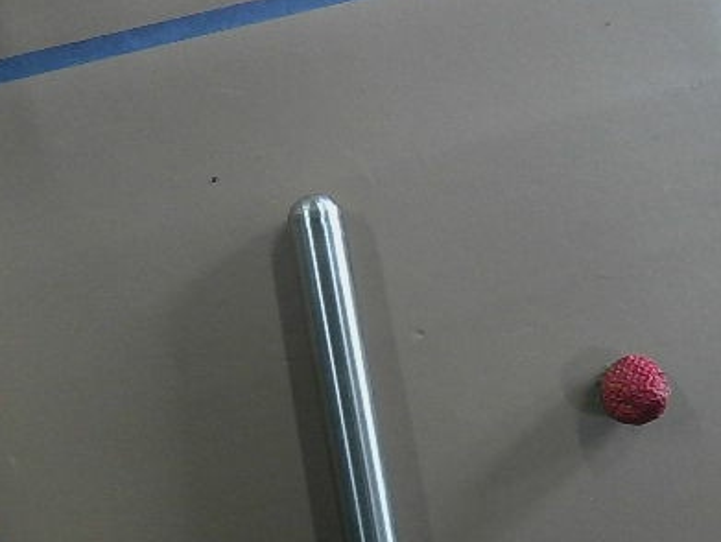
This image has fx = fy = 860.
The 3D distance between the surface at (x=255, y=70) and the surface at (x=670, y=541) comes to 29.5 cm.
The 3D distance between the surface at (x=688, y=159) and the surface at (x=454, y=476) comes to 19.0 cm.
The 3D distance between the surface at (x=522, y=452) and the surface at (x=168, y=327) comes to 17.2 cm.
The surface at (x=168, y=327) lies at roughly 37.8 cm from the camera.
